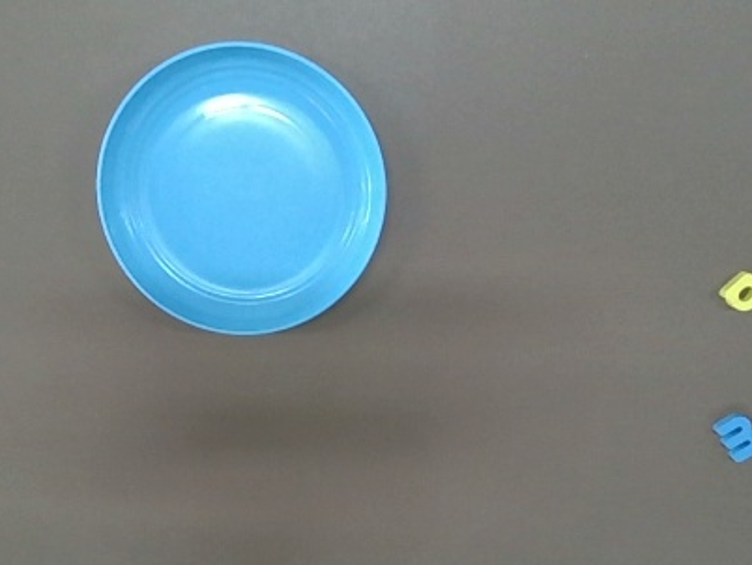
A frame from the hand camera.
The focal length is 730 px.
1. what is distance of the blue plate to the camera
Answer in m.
0.507 m
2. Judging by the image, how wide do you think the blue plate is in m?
0.195 m
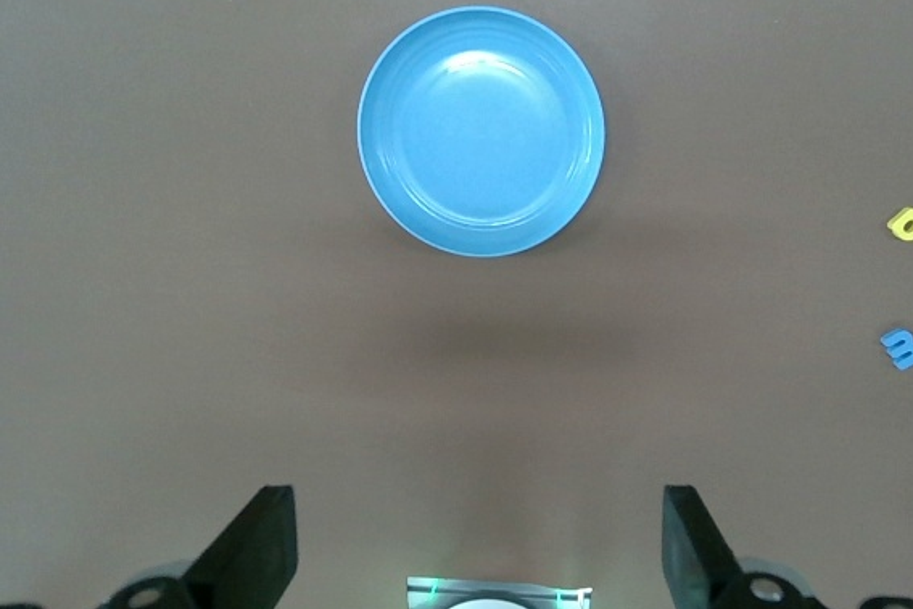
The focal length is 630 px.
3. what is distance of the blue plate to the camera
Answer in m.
0.511 m
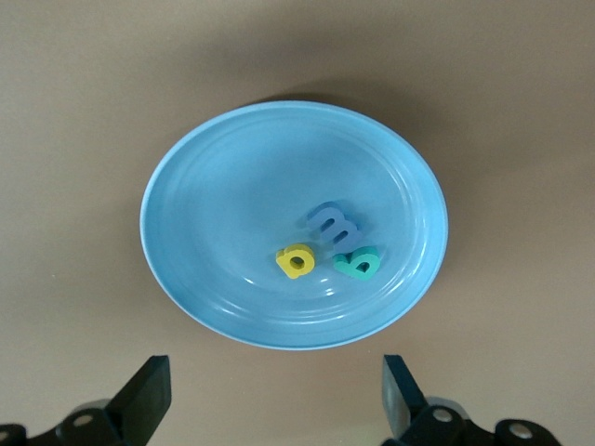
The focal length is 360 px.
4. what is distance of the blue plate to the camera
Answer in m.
0.232 m
